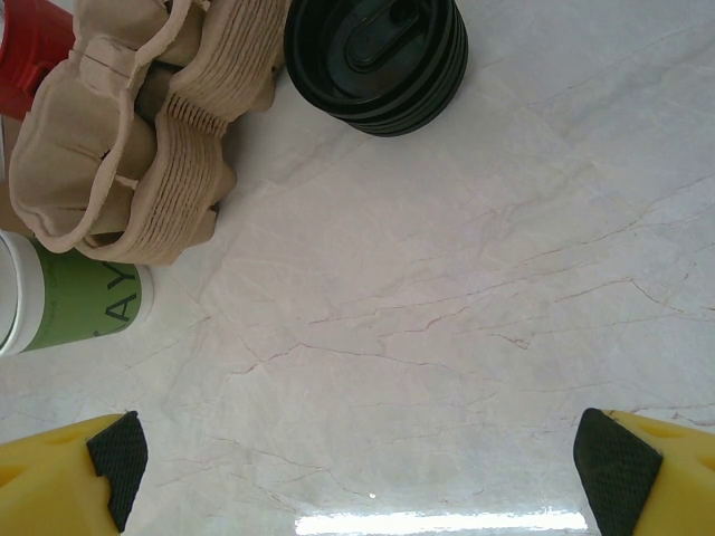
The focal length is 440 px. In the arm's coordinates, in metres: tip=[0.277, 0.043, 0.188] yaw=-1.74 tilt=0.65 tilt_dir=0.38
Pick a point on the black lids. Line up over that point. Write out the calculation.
Black lids: at (375, 55)
Where the gripper would land: (472, 351)
Offset right in the picture ≈ -0.037 m
Offset up in the picture ≈ 0.161 m
Picture right, in the arm's axes = (cos(yaw), sin(yaw)) = (cos(-1.74), sin(-1.74)) = (-0.168, -0.986)
Picture up, in the arm's axes = (-sin(yaw), cos(yaw)) = (0.986, -0.168)
Move = offset right · picture right + offset up · picture up = -0.037 · (-0.168, -0.986) + 0.161 · (0.986, -0.168) = (0.165, 0.009) m
Goal = tip + move = (0.277, 0.043) + (0.165, 0.009) = (0.442, 0.052) m
Distance to move = √(0.165² + 0.009²) = 0.165 m
Lined up already (within 0.02 m)? 0.165 ≥ 0.02, so no
